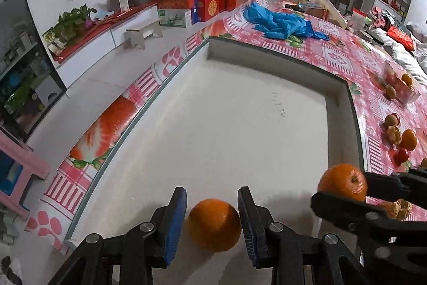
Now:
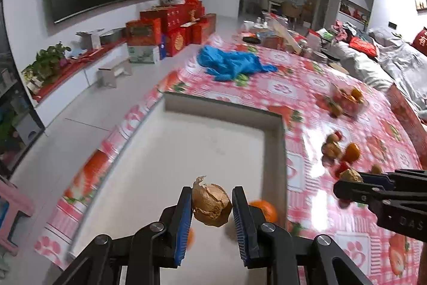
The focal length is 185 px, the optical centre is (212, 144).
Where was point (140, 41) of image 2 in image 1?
[171, 5]
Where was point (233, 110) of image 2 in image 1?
[293, 66]
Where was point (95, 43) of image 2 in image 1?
[123, 5]
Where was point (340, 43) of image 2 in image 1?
[378, 29]
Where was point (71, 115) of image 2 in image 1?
[95, 75]
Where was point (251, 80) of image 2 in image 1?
[304, 43]
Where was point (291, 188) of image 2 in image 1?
hidden
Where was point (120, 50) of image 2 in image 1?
[149, 12]
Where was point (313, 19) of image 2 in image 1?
[350, 2]
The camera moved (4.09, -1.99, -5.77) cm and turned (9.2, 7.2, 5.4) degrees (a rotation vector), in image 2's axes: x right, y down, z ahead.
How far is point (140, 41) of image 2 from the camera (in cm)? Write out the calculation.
Same point in image 1: (171, 5)
Lens distortion: too large to triangulate
Depth ≈ 157.7 cm
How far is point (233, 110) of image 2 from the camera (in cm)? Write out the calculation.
Same point in image 1: (293, 66)
Lens distortion: too large to triangulate
Depth ≈ 30.5 cm
